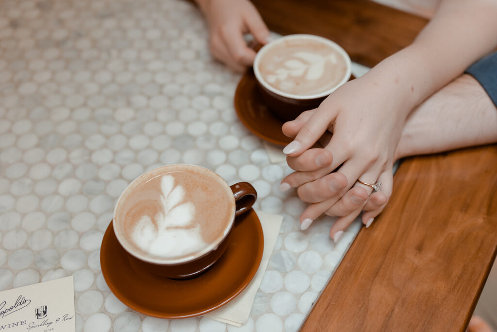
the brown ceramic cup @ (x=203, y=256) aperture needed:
10 cm
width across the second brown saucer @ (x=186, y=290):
14 cm
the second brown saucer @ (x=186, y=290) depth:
56 cm
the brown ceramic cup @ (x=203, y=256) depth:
53 cm
